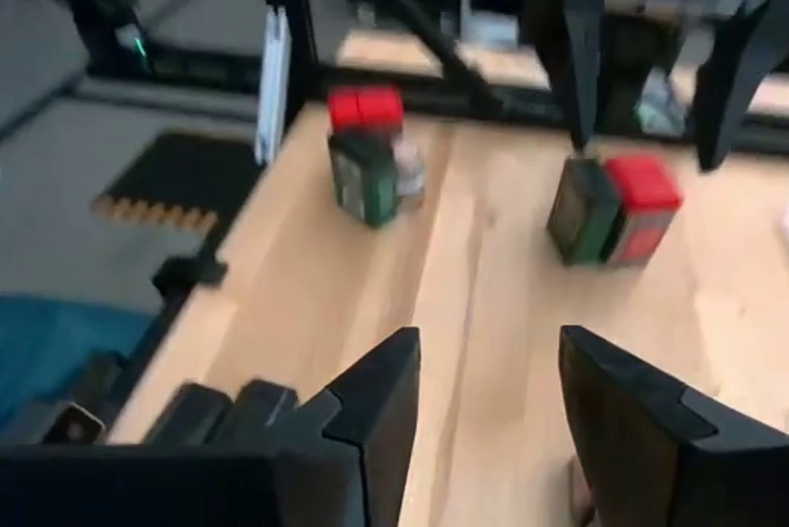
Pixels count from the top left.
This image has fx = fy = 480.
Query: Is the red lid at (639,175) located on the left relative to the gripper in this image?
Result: No.
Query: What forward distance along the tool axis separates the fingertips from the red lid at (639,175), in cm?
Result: Looks like 28.9 centimeters.
